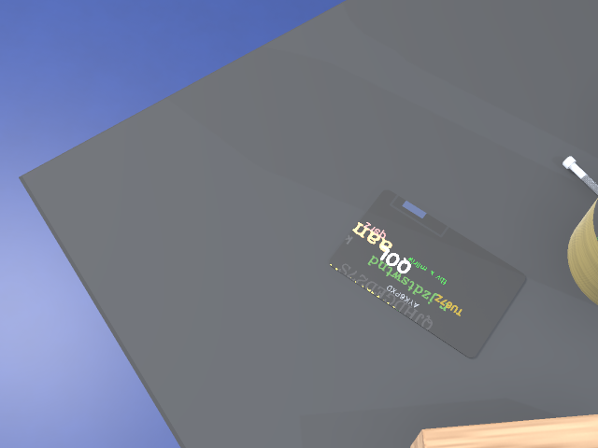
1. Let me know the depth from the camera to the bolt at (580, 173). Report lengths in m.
0.422 m
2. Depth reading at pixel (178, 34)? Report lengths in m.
1.336 m
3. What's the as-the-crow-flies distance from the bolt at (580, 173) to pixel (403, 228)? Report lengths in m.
0.100 m
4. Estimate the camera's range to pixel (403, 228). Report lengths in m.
0.413 m
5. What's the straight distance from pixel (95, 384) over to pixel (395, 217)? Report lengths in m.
0.772 m
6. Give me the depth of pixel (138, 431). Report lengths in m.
1.052 m
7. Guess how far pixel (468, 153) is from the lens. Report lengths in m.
0.433 m
